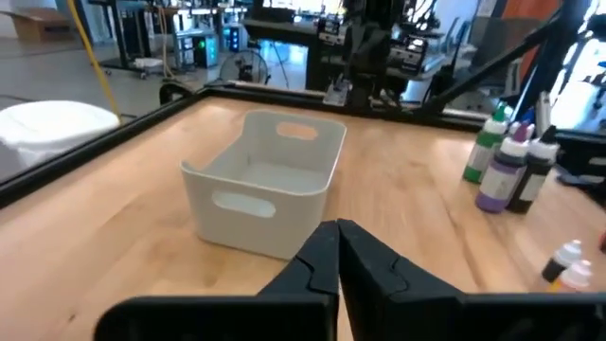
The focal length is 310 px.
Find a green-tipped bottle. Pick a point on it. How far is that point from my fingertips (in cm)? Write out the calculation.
Where the fingertips would meet: at (334, 228), depth ≈ 11.0 cm
Green-tipped bottle: at (490, 135), depth ≈ 43.7 cm
Forward = object depth − fingertip depth = 43.7 − 11.0 = 32.7 cm
Right of the fingertips ≈ 25.6 cm
Down from the fingertips ≈ -7.5 cm
Total distance = √(forward² + right² + down²) = √(32.7² + 25.6² + (-7.5)²) = 42.2 cm
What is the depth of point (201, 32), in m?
4.025
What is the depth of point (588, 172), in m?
0.703
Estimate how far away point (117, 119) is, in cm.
122.5
